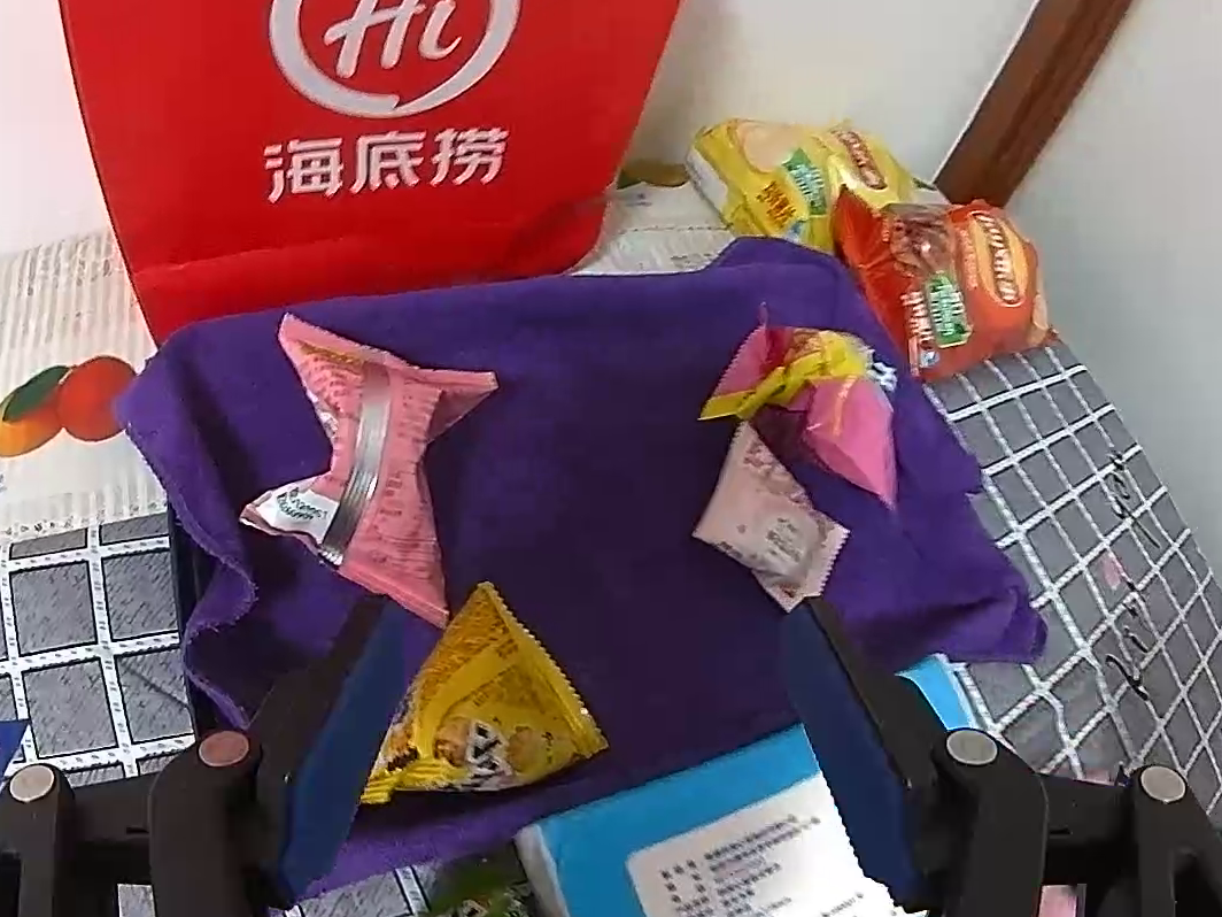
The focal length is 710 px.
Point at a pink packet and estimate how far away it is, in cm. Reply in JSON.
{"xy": [363, 517], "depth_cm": 21.7}
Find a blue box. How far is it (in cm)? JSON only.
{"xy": [701, 901], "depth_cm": 16.1}
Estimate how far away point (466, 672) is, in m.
0.198
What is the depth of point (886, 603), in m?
0.297
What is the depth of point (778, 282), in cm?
35.8
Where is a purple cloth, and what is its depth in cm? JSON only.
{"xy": [573, 486], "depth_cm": 29.2}
